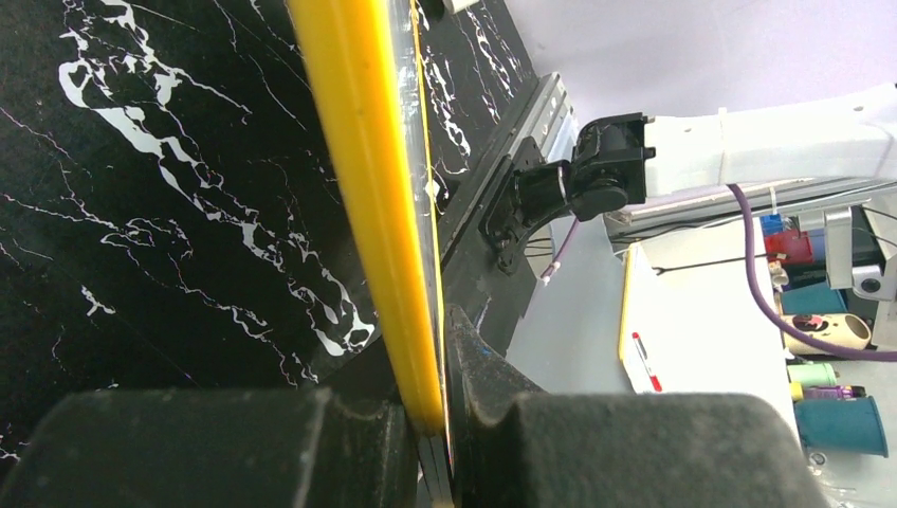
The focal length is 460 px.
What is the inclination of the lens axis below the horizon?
35 degrees.
